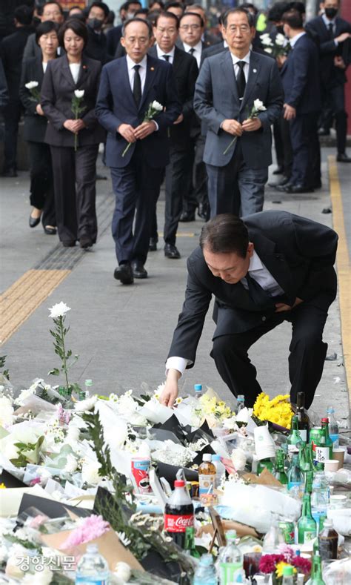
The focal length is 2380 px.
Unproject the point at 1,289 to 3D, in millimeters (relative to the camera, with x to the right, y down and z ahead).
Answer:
(-1517, -26, 20672)

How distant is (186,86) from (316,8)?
32.5 meters

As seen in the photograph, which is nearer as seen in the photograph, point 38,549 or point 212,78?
point 38,549

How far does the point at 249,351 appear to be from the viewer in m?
16.5

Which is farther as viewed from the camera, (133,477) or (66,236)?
(66,236)

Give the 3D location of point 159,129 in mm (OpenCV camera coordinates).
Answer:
(-142, -1458, 21266)

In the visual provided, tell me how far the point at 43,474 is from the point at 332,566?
1.81 m

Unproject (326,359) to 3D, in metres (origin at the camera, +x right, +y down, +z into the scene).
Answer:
(1.04, 0.46, 16.30)

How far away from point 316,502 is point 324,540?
0.78 metres

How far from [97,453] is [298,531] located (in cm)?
88

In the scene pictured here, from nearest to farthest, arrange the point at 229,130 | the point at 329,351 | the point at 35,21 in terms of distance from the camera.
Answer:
the point at 329,351, the point at 229,130, the point at 35,21

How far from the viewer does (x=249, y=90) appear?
2030 centimetres

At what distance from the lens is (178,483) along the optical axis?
863 centimetres

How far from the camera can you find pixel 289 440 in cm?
1107

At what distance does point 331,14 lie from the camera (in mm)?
35844

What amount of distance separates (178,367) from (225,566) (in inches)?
148

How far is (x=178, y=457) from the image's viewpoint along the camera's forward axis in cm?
1039

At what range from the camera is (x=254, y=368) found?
13.1 meters

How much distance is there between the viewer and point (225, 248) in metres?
11.2

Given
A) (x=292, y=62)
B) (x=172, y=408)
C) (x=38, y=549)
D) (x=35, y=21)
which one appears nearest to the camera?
(x=38, y=549)

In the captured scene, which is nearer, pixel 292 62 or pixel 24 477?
pixel 24 477

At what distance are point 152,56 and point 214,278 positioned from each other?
1040 centimetres

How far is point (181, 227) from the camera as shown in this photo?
88.0 feet
